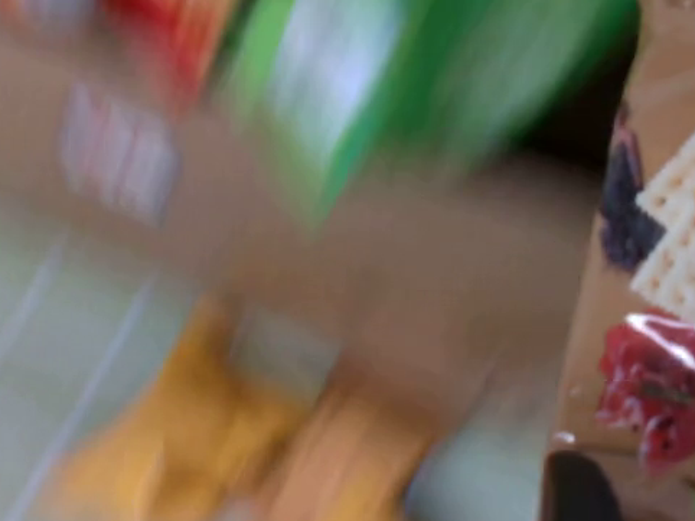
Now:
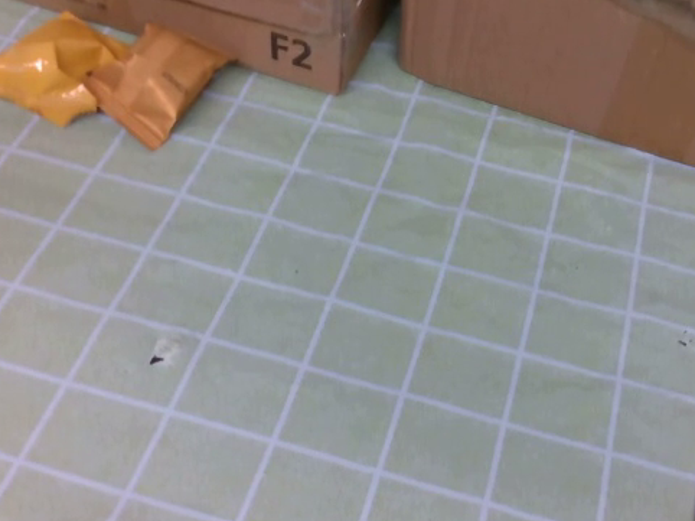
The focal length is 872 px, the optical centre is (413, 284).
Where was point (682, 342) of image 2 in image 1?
out of view
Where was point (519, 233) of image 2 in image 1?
out of view
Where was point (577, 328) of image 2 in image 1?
out of view
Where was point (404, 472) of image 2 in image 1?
out of view
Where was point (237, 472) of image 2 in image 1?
out of view
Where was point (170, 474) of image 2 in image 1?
out of view
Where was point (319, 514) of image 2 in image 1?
out of view
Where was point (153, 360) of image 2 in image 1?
out of view
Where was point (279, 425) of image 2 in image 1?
out of view
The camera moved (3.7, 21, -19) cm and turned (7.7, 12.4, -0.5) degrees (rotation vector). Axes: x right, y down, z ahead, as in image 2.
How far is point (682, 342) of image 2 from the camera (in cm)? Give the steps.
In image 1: out of view, so can't triangulate
Depth by eye ≈ 44.3 cm
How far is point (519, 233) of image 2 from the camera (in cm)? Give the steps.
In image 1: out of view, so can't triangulate
Depth by eye ≈ 47.8 cm
